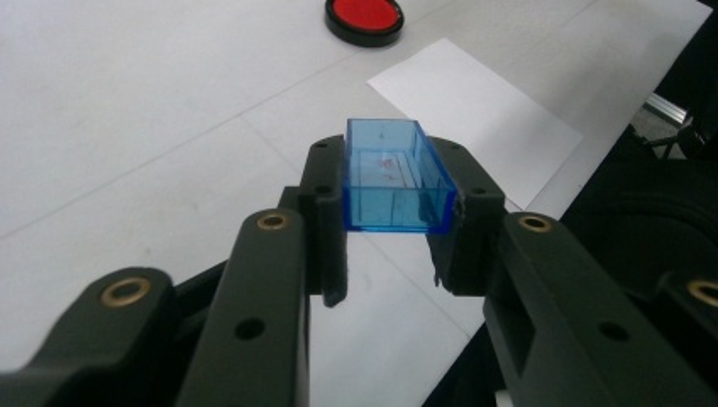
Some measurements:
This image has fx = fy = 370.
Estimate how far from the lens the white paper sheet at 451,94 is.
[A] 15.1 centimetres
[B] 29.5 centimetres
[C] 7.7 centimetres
[B] 29.5 centimetres
